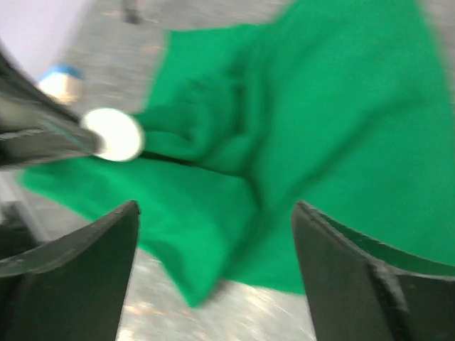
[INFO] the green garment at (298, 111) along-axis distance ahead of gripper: 0.149m.
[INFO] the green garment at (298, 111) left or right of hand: Right.
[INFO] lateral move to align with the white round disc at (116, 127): Left by 0.072m.
